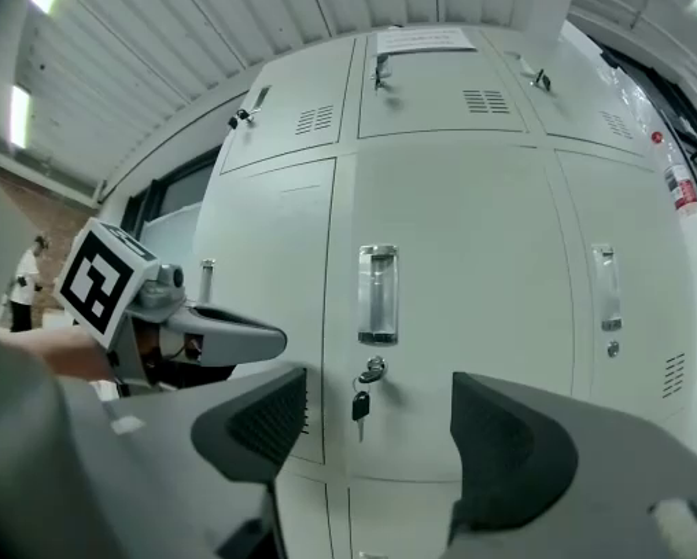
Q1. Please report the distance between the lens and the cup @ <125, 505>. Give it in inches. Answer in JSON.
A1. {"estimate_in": null}

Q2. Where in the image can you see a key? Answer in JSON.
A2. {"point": [361, 404]}

